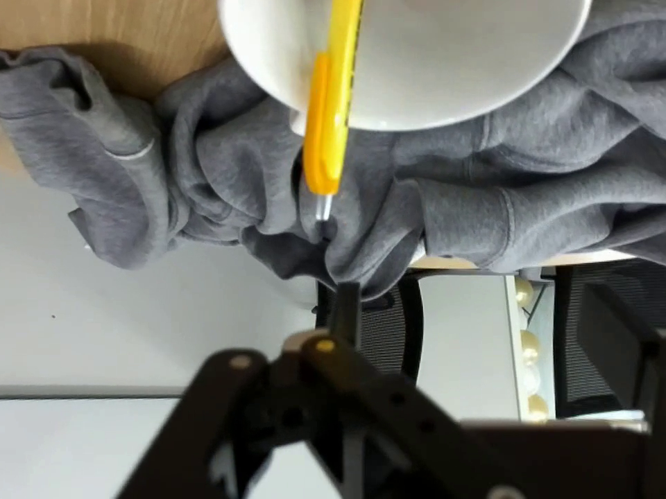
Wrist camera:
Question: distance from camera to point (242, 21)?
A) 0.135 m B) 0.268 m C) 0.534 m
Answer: A

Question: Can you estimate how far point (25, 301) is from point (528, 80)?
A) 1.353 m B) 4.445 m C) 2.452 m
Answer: A

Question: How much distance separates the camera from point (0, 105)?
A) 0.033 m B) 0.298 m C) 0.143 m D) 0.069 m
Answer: B

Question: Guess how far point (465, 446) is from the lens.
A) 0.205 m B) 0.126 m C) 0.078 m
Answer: C

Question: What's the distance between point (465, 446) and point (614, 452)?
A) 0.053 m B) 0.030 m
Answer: B

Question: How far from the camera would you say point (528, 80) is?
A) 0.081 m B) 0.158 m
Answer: B

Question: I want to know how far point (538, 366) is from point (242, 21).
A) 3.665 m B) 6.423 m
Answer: A

